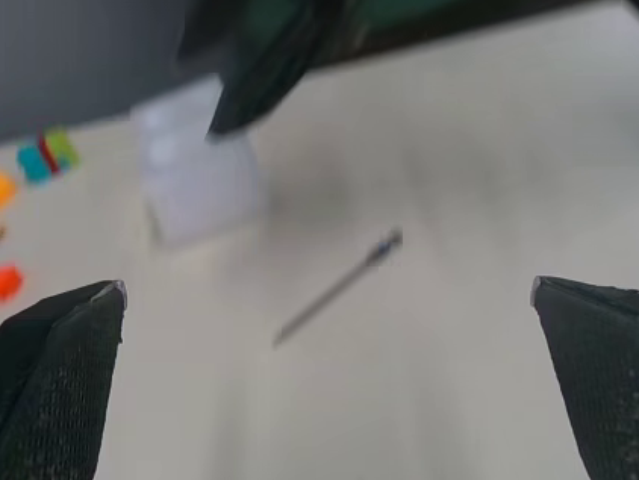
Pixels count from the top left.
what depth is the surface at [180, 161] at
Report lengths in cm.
Depth: 39.9cm.
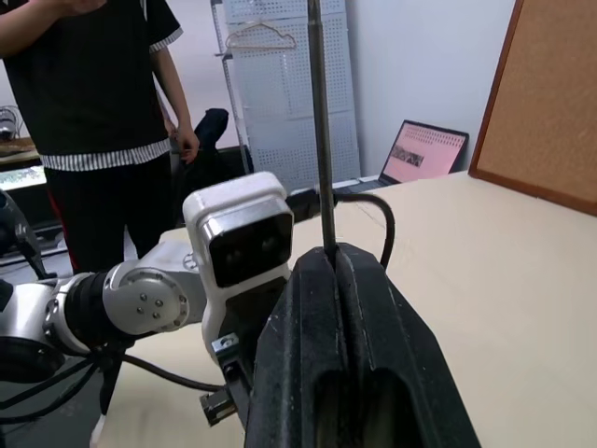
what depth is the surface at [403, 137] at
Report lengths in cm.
Depth: 128.1cm.
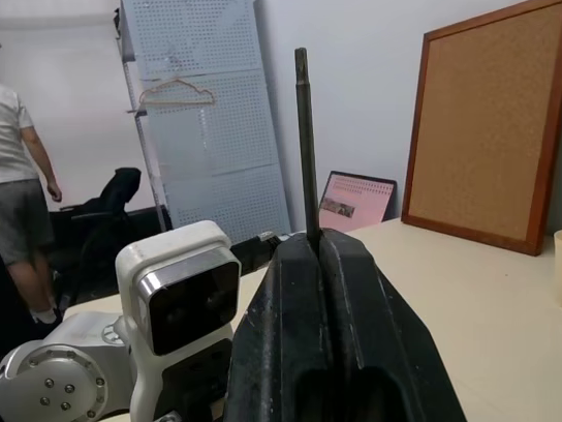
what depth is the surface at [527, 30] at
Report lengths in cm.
Depth: 62.1cm.
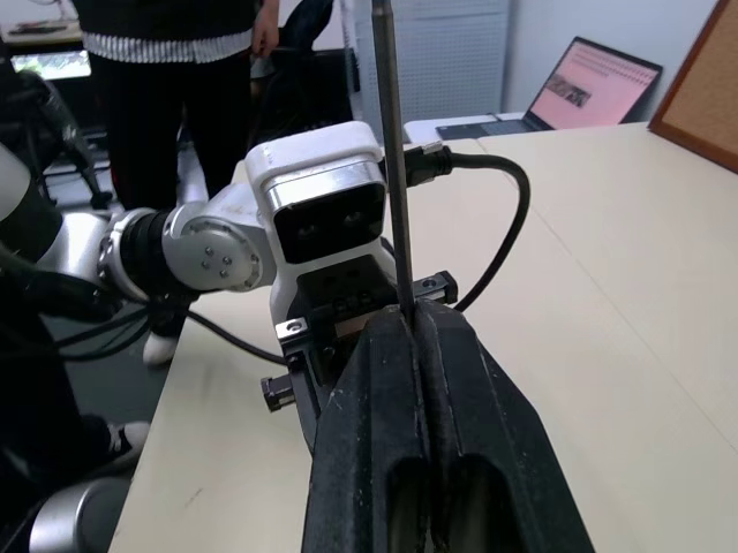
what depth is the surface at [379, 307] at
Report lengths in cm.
Depth: 17.2cm.
